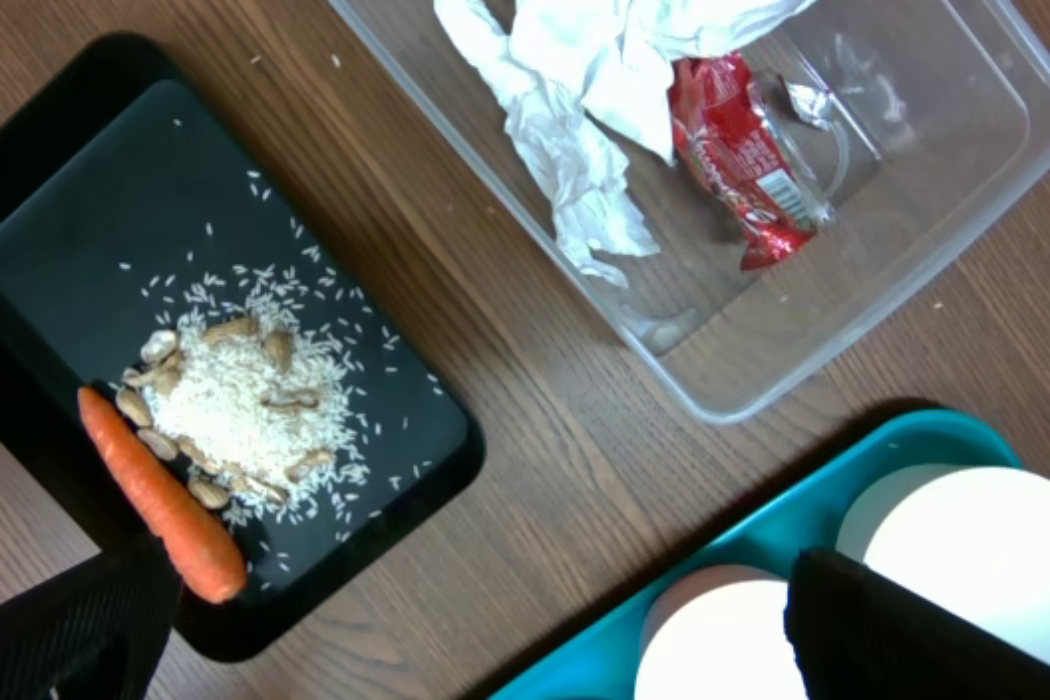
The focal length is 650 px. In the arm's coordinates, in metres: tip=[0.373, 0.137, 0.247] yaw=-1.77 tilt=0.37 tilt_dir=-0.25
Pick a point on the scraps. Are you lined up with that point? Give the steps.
Scraps: pixel (243, 400)
Where the gripper would land: (473, 364)
Offset right in the image ≈ -0.117 m
Offset up in the image ≈ -0.017 m
Image right, in the arm's axes = (cos(yaw), sin(yaw)) = (cos(-1.77), sin(-1.77)) = (-0.198, -0.980)
Image up, in the arm's axes = (-sin(yaw), cos(yaw)) = (0.980, -0.198)
Move = offset right × image right + offset up × image up = -0.117 × (-0.198, -0.980) + (-0.017) × (0.980, -0.198) = (0.007, 0.118) m
Target = tip + move = (0.373, 0.137) + (0.007, 0.118) = (0.380, 0.255) m
Length of the move = √(0.007² + 0.118²) = 0.118 m
Lined up (within 0.02 m)? 0.118 ≥ 0.02, so no
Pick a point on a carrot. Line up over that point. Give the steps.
Carrot: pixel (160, 490)
Where the gripper would land: (473, 364)
Offset right in the image ≈ -0.161 m
Offset up in the image ≈ -0.064 m
Image right, in the arm's axes = (cos(yaw), sin(yaw)) = (cos(-1.77), sin(-1.77)) = (-0.198, -0.980)
Image up, in the arm's axes = (-sin(yaw), cos(yaw)) = (0.980, -0.198)
Move = offset right × image right + offset up × image up = -0.161 × (-0.198, -0.980) + (-0.064) × (0.980, -0.198) = (-0.031, 0.170) m
Target = tip + move = (0.373, 0.137) + (-0.031, 0.170) = (0.342, 0.307) m
Length of the move = √((-0.031)² + 0.170²) = 0.173 m
Lined up to begin with (within 0.02 m)? 0.173 ≥ 0.02, so no
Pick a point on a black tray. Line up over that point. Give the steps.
Black tray: pixel (44, 203)
Where the gripper would land: (473, 364)
Offset right in the image ≈ -0.224 m
Offset up in the image ≈ 0.081 m
Image right, in the arm's axes = (cos(yaw), sin(yaw)) = (cos(-1.77), sin(-1.77)) = (-0.198, -0.980)
Image up, in the arm's axes = (-sin(yaw), cos(yaw)) = (0.980, -0.198)
Move = offset right × image right + offset up × image up = -0.224 × (-0.198, -0.980) + 0.081 × (0.980, -0.198) = (0.124, 0.203) m
Target = tip + move = (0.373, 0.137) + (0.124, 0.203) = (0.497, 0.340) m
Length of the move = √(0.124² + 0.203²) = 0.238 m
Lined up to begin with (within 0.02 m)? 0.238 ≥ 0.02, so no
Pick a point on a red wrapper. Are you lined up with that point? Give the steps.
Red wrapper: pixel (742, 164)
Where the gripper would land: (473, 364)
Offset right in the image ≈ 0.129 m
Offset up in the image ≈ 0.102 m
Image right, in the arm's axes = (cos(yaw), sin(yaw)) = (cos(-1.77), sin(-1.77)) = (-0.198, -0.980)
Image up, in the arm's axes = (-sin(yaw), cos(yaw)) = (0.980, -0.198)
Move = offset right × image right + offset up × image up = 0.129 × (-0.198, -0.980) + 0.102 × (0.980, -0.198) = (0.074, -0.147) m
Target = tip + move = (0.373, 0.137) + (0.074, -0.147) = (0.447, -0.010) m
Length of the move = √(0.074² + (-0.147)²) = 0.165 m
Lined up (within 0.02 m)? 0.165 ≥ 0.02, so no
